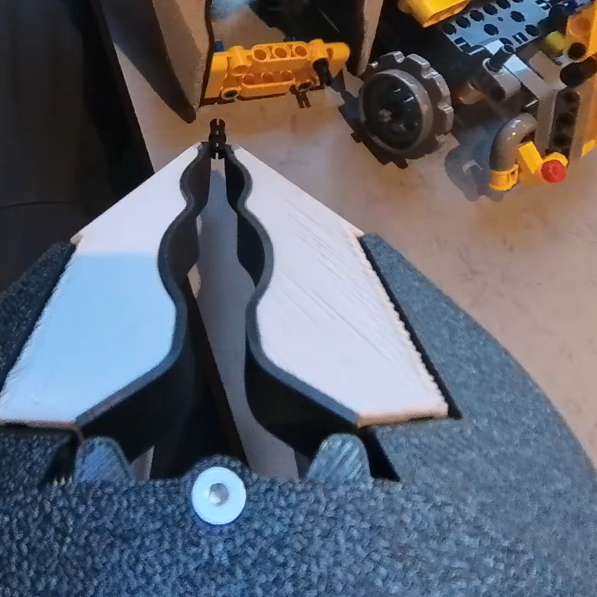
The spot at pixel (338, 50) and the spot at pixel (143, 524): which is further from the camera? Use a full sentence.
From the camera's viewpoint, the farther of the spot at pixel (338, 50) and the spot at pixel (143, 524) is the spot at pixel (338, 50).

how much behind the spot at pixel (495, 401) is the spot at pixel (507, 11)
I need it in cm. Use a full sentence.
The distance from the camera to the spot at pixel (507, 11) exceeds that to the spot at pixel (495, 401) by 9.3 centimeters.

The spot at pixel (262, 394) is how far from the camera in cm? Use a full sentence.
The distance between the lens and the spot at pixel (262, 394) is 7.9 centimeters.

